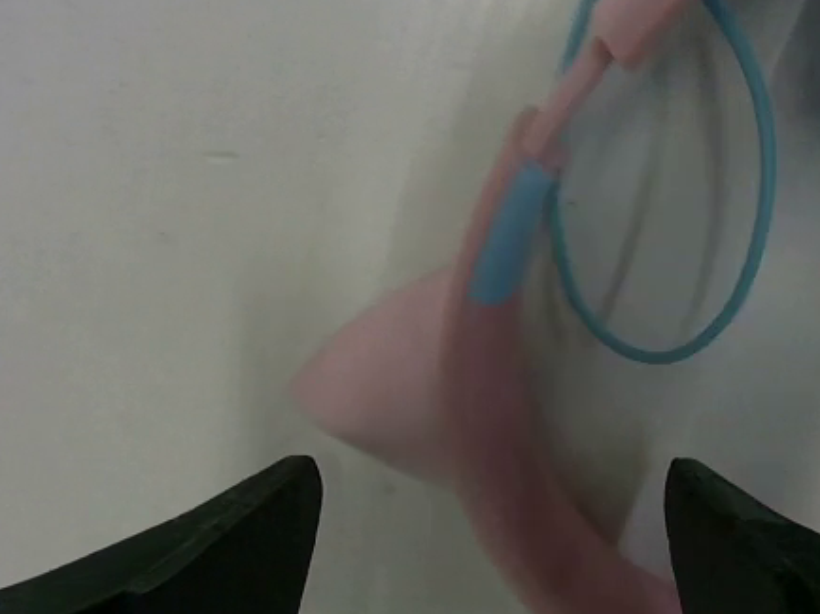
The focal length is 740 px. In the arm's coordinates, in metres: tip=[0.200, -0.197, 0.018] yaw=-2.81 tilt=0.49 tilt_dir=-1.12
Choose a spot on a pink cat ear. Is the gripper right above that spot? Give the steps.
Pink cat ear: at (371, 384)
Going straight down, the gripper lands at: (496, 432)
Offset right in the image ≈ -0.026 m
Offset up in the image ≈ 0.013 m
Image right, in the arm's axes = (cos(yaw), sin(yaw)) = (cos(-2.81), sin(-2.81)) = (-0.946, -0.326)
Image up, in the arm's axes = (-sin(yaw), cos(yaw)) = (0.326, -0.946)
Move = offset right * image right + offset up * image up = -0.026 * (-0.946, -0.326) + 0.013 * (0.326, -0.946) = (0.029, -0.004) m
Target = tip + move = (0.200, -0.197) + (0.029, -0.004) = (0.229, -0.201) m
Distance to move = sqrt(0.029^2 + (-0.004)^2) = 0.029 m
Lined up (within 0.02 m)? 0.029 >= 0.02, so no
